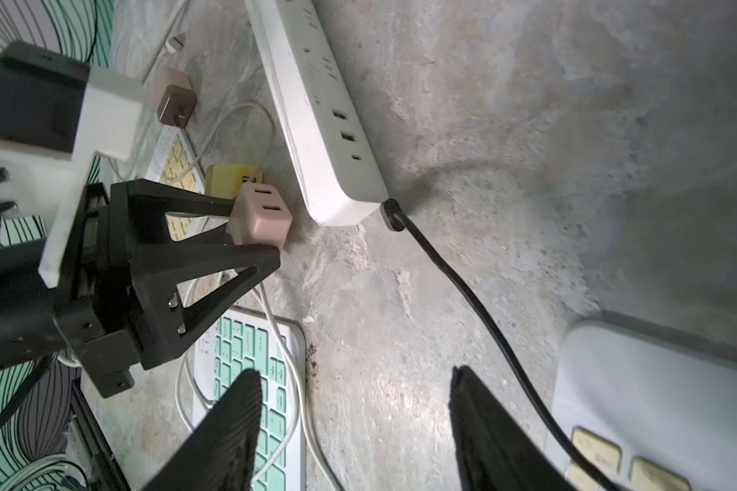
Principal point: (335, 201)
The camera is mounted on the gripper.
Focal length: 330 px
### Could you work out the 3D offset from the gripper's fingertips to the white power strip? Three numbers please, in inches, along the camera axes: x right, y down, z forward.
(-0.9, -4.2, 3.3)

